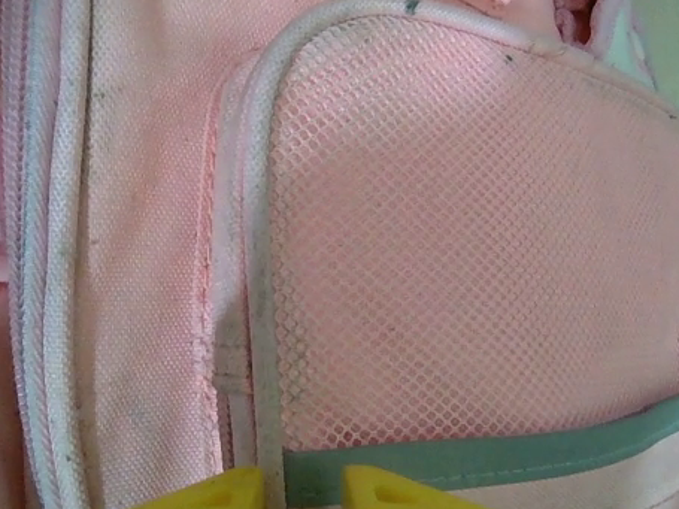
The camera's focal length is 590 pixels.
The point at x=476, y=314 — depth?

12.2 cm

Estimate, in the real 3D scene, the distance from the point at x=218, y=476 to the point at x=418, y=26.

9.6 cm

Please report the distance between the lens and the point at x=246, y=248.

9.6 cm

